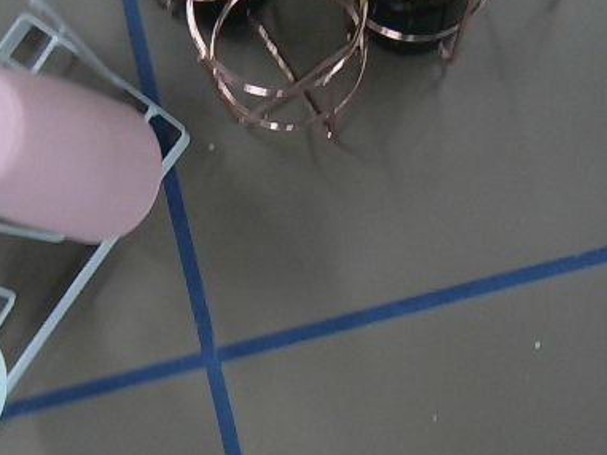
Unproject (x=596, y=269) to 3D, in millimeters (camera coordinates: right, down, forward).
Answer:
(179, 26, 448)

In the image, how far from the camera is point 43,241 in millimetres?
472

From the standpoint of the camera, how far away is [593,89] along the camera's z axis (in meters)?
0.463

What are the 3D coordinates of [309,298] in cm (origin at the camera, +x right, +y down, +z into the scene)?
(0.4, 4.4, 45.7)

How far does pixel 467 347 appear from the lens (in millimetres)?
446

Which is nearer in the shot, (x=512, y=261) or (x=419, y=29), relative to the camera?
(x=419, y=29)

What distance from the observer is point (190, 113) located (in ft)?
1.565

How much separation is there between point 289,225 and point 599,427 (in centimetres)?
22.5

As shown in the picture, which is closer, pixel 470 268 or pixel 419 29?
pixel 419 29

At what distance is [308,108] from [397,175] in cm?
7.0

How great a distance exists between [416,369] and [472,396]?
0.037m

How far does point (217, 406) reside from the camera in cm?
45.1

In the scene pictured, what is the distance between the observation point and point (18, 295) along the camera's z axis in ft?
1.534

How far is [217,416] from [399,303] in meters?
0.131

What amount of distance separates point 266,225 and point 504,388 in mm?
177

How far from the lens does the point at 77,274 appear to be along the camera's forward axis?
1.531ft

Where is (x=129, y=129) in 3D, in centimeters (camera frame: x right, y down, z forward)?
(-8.9, -5.0, 38.7)

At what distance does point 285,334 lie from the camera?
455 mm

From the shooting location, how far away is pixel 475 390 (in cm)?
44.3

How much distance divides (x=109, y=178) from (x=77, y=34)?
165 millimetres
